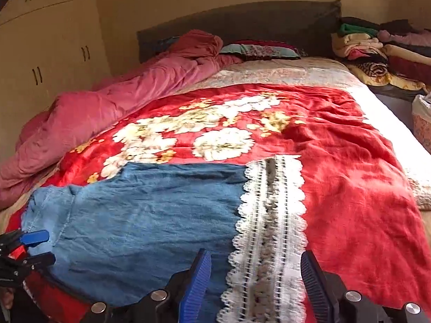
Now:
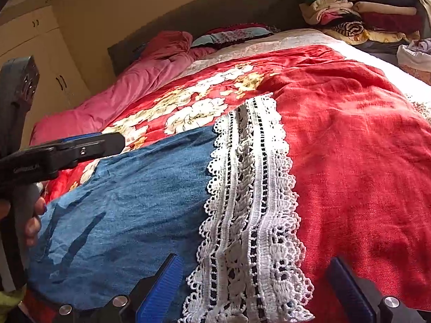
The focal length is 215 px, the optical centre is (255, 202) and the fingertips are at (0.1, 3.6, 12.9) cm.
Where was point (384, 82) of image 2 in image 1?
[390, 157]
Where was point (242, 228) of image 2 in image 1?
[269, 271]
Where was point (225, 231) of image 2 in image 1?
[253, 268]
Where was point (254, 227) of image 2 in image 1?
[279, 274]
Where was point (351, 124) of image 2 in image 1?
[353, 197]
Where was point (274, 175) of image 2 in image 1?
[292, 233]
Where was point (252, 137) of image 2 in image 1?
[278, 194]
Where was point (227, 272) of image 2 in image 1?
[254, 297]
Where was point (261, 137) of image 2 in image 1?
[285, 197]
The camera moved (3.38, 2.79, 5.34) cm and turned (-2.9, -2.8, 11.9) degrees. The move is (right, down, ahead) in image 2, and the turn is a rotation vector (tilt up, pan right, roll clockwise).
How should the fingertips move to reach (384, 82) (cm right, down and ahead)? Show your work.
Match in image 1: (390, 157)
Lens distortion: too large to triangulate
Estimated depth ≈ 20.1 cm
Right of the camera ≈ 16.1 cm
Down from the camera ≈ -14.9 cm
Offset = (right, down, depth) - fingertips = (16.1, -14.9, 20.1) - (0.1, 3.6, 12.9) = (16.0, -18.5, 7.2) cm
Between the fingers? no
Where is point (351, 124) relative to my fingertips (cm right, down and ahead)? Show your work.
Match in image 1: (353, 197)
Lens distortion: too large to triangulate
Estimated depth ≈ 17.1 cm
Right of the camera ≈ 8.6 cm
Down from the camera ≈ -7.0 cm
Offset = (right, down, depth) - fingertips = (8.6, -7.0, 17.1) - (0.1, 3.6, 12.9) = (8.5, -10.6, 4.2) cm
Between the fingers? no
